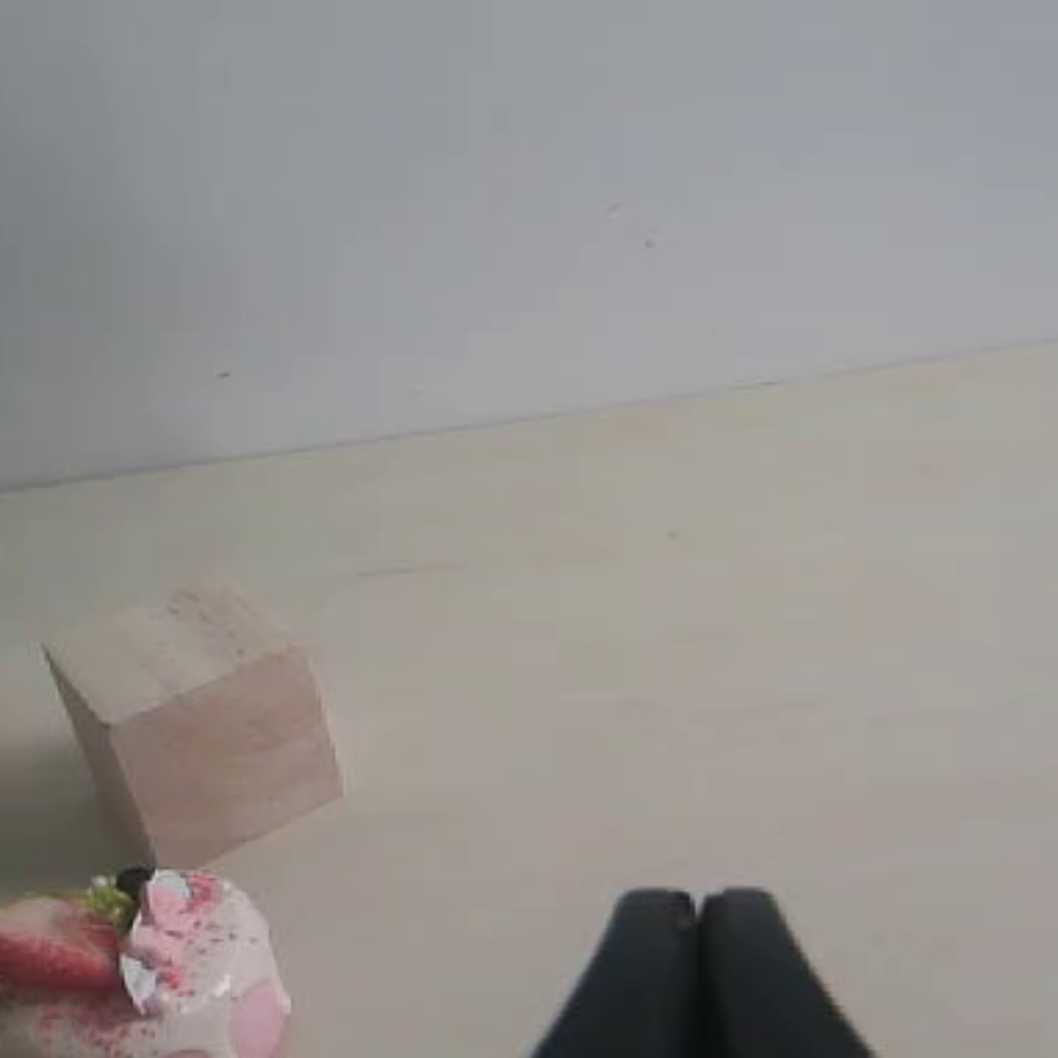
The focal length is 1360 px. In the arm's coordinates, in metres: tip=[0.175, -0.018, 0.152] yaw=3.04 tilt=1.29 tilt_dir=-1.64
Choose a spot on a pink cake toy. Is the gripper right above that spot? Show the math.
Pink cake toy: pixel (123, 1012)
Going straight down, the gripper lands: below the picture
Error right in the picture ≈ -0.139 m
Error up in the picture ≈ 0.120 m
Picture right, in the arm's axes = (cos(yaw), sin(yaw)) = (cos(3.04), sin(3.04)) = (-0.995, 0.101)
Picture up, in the arm's axes = (-sin(yaw), cos(yaw)) = (-0.101, -0.995)
Move = error right · picture right + error up · picture up = -0.139 · (-0.995, 0.101) + 0.120 · (-0.101, -0.995) = (0.126, -0.133) m
Target = tip + move = (0.175, -0.018) + (0.126, -0.133) = (0.301, -0.151) m
Distance to move = √(0.126² + (-0.133)²) = 0.183 m
Lined up (within 0.02 m)? 0.183 ≥ 0.02, so no
